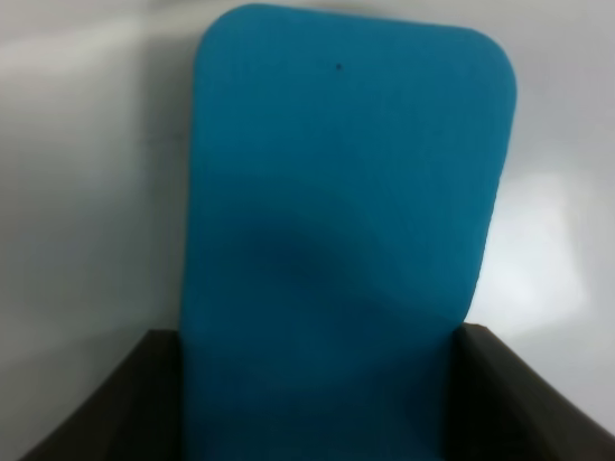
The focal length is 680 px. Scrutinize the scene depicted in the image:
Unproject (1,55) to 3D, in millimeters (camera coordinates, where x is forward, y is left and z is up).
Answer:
(109, 49, 28)

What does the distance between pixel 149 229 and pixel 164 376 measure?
1.06 inches

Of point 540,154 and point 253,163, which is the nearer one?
point 253,163

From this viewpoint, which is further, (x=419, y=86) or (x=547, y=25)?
(x=547, y=25)

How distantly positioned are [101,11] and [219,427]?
70 mm

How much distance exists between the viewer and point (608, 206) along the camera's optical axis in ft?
0.440

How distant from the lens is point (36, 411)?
0.383 ft

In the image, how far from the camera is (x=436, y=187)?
0.105 metres

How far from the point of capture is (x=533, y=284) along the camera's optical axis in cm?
13.4

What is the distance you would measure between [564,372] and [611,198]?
0.116 feet

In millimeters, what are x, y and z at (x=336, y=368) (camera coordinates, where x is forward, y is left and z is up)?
(111, -5, -22)

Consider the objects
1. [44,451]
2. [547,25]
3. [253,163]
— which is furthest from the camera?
[547,25]

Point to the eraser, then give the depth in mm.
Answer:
(342, 236), 106 mm

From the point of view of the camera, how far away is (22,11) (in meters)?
0.108

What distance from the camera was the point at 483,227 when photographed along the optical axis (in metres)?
0.108

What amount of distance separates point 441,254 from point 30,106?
70 millimetres

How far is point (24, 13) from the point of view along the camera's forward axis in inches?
4.27

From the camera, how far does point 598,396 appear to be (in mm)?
140
